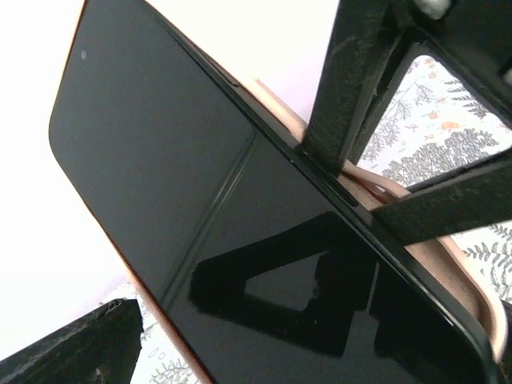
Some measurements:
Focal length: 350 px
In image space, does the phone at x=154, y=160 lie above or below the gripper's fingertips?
above
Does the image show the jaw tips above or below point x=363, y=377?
above
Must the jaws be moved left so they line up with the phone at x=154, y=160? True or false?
true
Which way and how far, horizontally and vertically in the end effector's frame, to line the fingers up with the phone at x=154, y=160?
left: 41mm; up: 39mm
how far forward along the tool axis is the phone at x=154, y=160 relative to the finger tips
18mm
